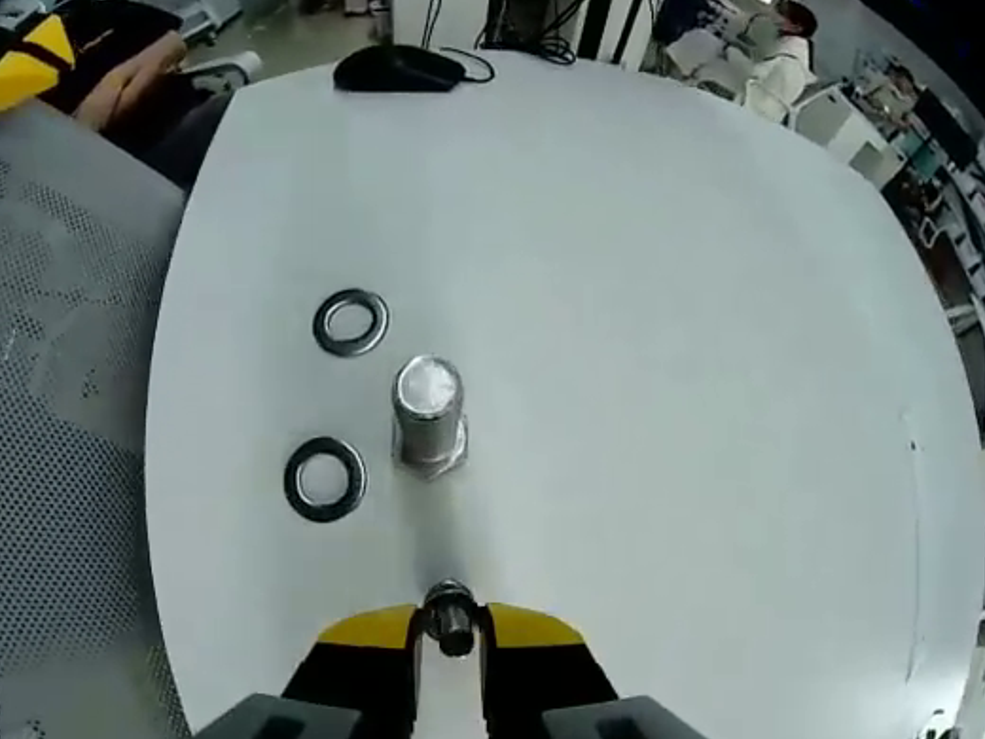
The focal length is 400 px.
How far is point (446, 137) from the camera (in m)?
0.222
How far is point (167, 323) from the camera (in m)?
0.184
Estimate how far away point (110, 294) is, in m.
0.181
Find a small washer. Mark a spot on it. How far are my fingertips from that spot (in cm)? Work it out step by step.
Where the fingertips would meet: at (471, 595), depth ≈ 12.8 cm
Small washer: at (330, 446), depth ≈ 16.5 cm
Forward = object depth − fingertip depth = 16.5 − 12.8 = 3.7 cm
Right of the fingertips ≈ -5.7 cm
Down from the fingertips ≈ -4.9 cm
Total distance = √(forward² + right² + down²) = √(3.7² + (-5.7)² + (-4.9)²) = 8.4 cm
